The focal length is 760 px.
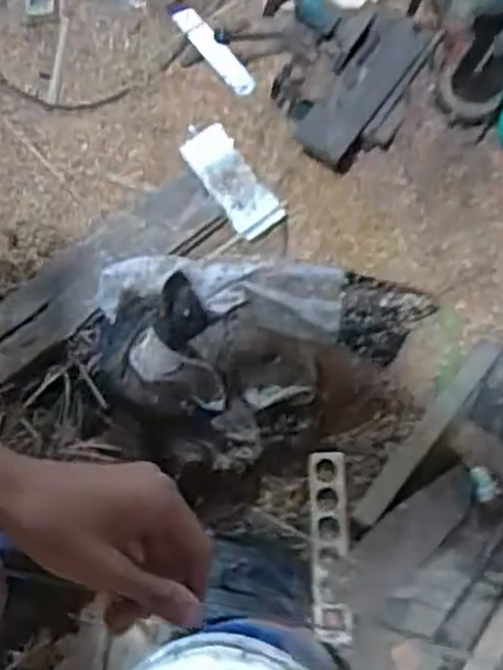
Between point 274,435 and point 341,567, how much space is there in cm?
22.0

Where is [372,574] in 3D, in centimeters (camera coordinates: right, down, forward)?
(18.1, 35.8, 121.9)

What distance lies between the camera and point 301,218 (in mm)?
1319

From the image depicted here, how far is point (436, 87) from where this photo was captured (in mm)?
1170

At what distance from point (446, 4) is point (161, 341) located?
2.074ft

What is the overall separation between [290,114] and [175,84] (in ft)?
0.788

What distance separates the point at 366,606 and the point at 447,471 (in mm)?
237

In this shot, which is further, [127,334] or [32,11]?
[32,11]

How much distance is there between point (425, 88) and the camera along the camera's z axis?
1171mm

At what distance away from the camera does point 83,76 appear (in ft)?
4.597

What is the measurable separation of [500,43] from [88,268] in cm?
71.2

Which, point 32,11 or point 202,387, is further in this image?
point 32,11

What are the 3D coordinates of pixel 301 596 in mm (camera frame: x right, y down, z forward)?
(75, 394, 1224)

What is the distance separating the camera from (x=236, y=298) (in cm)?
118.2

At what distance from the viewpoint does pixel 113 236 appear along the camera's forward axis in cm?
126.5

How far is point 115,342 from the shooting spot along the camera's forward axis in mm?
1232

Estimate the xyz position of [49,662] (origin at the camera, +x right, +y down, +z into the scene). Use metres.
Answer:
(-0.309, 0.493, 1.211)

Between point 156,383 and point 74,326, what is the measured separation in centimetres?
17.3

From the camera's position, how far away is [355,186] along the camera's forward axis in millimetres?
1287

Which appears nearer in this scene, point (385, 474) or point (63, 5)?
point (385, 474)

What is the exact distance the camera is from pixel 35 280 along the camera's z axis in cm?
129.2
